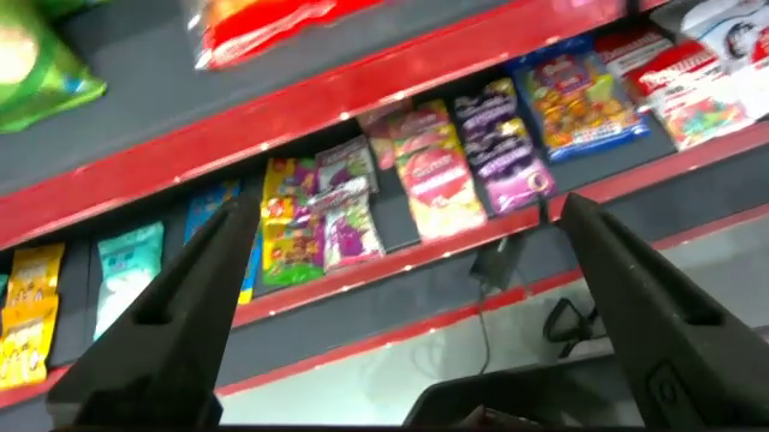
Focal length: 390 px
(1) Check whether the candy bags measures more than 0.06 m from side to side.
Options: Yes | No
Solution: Yes
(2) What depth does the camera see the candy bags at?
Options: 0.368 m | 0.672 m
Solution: 0.672 m
